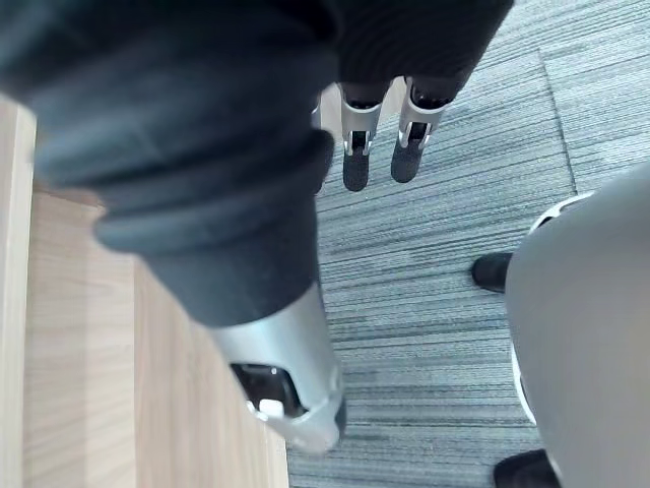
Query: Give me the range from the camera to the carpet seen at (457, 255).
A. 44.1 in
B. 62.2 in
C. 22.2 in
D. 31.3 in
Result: C. 22.2 in
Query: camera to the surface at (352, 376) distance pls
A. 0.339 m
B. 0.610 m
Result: B. 0.610 m
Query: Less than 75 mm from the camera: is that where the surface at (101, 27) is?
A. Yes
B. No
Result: A. Yes
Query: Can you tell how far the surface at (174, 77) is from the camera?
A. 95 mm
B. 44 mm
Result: B. 44 mm
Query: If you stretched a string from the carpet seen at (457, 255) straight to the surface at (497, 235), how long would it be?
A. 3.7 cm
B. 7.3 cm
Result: B. 7.3 cm
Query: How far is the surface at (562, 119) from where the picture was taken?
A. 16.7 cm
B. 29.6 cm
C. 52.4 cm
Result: C. 52.4 cm
